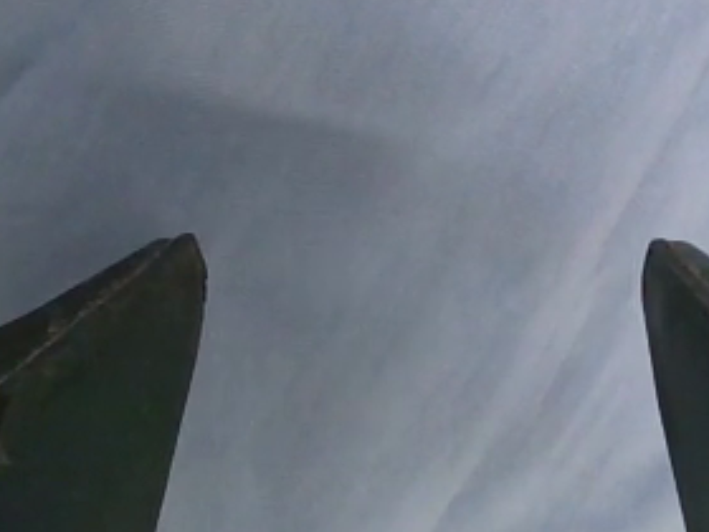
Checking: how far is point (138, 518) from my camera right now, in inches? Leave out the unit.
5.2
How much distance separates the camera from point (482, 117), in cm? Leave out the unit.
18.0
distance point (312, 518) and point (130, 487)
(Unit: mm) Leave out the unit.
69
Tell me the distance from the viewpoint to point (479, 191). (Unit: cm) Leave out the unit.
18.4
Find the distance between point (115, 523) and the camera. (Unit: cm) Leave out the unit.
12.4
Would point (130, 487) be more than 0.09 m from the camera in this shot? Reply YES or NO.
YES
